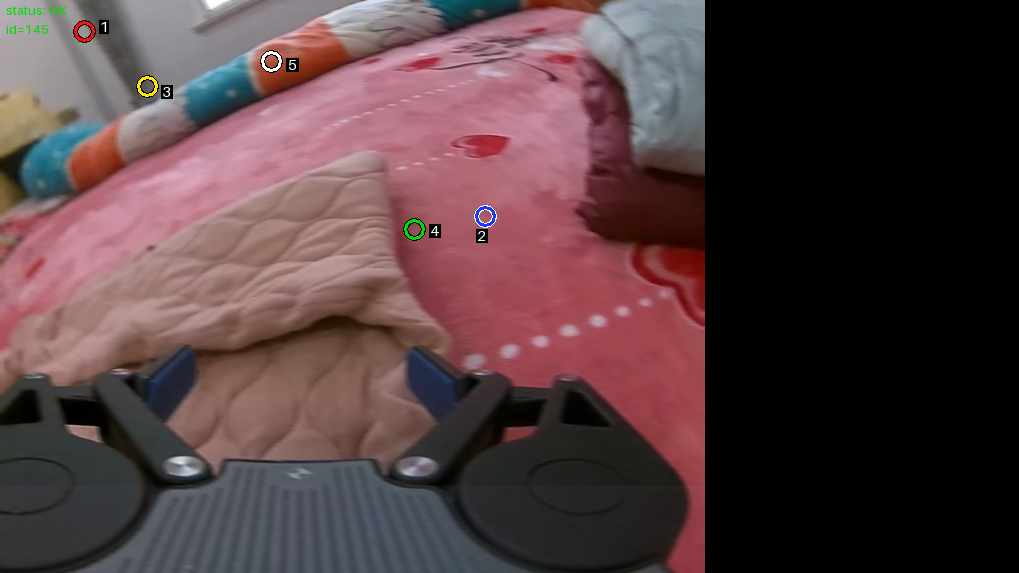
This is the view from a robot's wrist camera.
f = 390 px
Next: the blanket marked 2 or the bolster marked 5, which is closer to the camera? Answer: I'd say the blanket.
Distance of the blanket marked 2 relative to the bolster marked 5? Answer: Estimated: 76.6 cm.
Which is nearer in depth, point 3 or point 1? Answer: The nearer one is point 1.
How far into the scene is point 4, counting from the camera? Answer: 28.8 cm from the camera.
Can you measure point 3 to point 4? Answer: Roughly 245.3 cm in a straight line.
